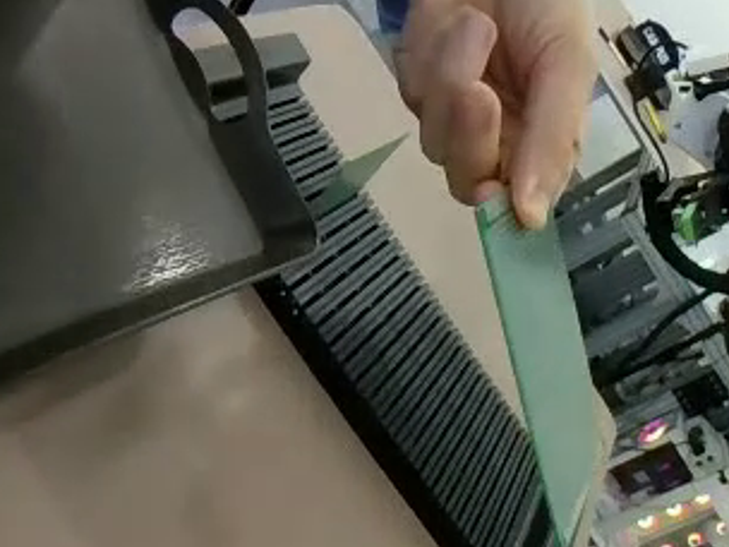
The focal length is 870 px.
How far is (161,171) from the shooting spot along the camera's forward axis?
551mm

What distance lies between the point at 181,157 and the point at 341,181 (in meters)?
0.149

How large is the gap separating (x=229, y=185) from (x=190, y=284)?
0.098 meters

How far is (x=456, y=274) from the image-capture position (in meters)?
0.849

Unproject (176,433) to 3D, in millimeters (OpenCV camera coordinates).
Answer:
(-108, 88, 479)

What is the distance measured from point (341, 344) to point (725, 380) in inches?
83.04

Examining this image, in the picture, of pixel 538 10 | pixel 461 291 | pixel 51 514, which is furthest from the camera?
pixel 461 291

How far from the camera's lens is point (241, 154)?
0.601 metres

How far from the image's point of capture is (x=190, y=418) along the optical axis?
49.4 centimetres

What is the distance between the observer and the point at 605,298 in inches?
99.41

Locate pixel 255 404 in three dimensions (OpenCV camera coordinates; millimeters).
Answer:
(-70, 81, 543)

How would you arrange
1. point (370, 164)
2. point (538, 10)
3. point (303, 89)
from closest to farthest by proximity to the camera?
point (538, 10) < point (370, 164) < point (303, 89)

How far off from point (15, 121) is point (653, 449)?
100.03 inches

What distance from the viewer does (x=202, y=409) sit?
19.90 inches

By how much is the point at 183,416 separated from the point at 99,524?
0.097m

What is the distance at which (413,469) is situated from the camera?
60.2cm

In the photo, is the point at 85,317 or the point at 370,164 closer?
the point at 85,317

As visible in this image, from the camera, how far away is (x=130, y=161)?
0.532 metres

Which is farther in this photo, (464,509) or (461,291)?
(461,291)

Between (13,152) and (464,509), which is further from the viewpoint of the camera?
(464,509)

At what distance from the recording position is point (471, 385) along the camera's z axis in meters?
0.720

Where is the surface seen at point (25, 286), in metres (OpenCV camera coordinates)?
(-0.178, 0.005, 0.433)
